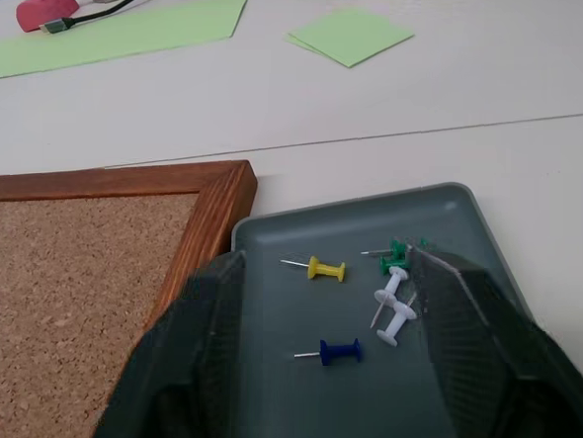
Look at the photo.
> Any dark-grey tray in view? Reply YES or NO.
YES
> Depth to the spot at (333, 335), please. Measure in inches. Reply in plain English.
The spot at (333, 335) is at a depth of 5.5 inches.
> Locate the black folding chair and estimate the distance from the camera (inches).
This image doesn't seem to have a black folding chair in it.
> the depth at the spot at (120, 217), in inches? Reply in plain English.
The spot at (120, 217) sits 7.1 inches from the camera.
